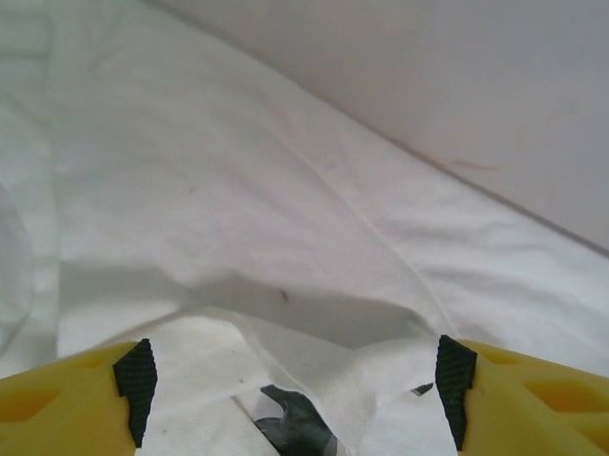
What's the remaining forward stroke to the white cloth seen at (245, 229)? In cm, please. 9.7
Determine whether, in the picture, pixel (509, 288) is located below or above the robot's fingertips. above
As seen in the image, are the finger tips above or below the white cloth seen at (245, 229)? below
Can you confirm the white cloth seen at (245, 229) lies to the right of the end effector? nope
